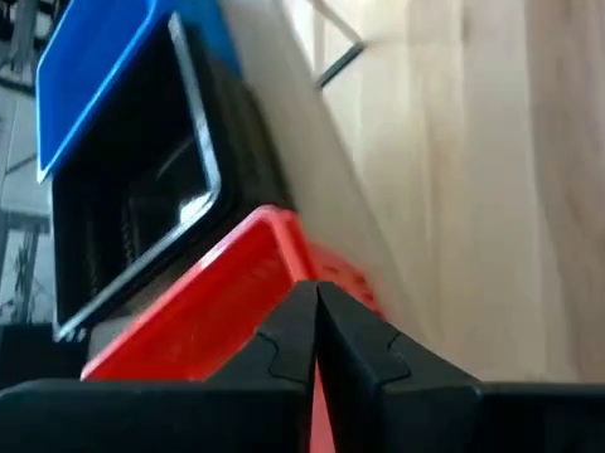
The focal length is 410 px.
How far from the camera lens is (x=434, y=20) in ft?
1.155

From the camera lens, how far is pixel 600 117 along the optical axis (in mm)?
266

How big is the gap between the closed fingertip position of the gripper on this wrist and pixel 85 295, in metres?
0.196

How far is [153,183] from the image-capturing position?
0.986 feet

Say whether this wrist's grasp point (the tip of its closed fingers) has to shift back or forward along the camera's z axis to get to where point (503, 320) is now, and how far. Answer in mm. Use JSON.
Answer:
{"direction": "forward", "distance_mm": 174}

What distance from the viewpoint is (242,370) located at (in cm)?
6.0

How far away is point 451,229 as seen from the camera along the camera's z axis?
0.316 metres

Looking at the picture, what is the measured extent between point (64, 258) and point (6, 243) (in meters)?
2.960

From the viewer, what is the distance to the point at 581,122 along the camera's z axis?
272 mm

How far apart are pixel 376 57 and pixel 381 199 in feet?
0.450

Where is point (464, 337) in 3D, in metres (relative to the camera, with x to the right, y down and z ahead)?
(0.117, 0.081, 0.299)

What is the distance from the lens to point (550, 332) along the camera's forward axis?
266mm

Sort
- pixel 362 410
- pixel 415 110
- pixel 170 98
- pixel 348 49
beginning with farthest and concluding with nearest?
pixel 348 49 > pixel 415 110 > pixel 170 98 > pixel 362 410

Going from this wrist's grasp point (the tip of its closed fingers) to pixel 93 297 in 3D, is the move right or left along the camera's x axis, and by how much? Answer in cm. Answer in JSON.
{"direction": "left", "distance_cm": 13.6}

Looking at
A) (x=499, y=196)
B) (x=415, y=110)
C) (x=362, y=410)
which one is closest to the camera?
(x=362, y=410)

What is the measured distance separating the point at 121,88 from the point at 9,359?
2704 millimetres

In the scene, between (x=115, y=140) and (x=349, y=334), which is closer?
(x=349, y=334)

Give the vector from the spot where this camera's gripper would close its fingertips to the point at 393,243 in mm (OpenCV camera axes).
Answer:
(71, -6, 236)

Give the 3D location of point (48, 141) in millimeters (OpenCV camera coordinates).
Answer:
(-183, -61, 285)

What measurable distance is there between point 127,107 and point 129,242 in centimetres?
9.3

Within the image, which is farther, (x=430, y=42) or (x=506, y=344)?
(x=430, y=42)

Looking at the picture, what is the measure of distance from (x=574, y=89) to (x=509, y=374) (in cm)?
19.5

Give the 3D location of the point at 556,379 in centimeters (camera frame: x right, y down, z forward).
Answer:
(15.9, 9.6, 25.9)

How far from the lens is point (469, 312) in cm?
29.9

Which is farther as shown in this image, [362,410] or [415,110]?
[415,110]

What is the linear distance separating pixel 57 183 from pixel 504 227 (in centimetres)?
31.4

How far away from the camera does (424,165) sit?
13.32 inches
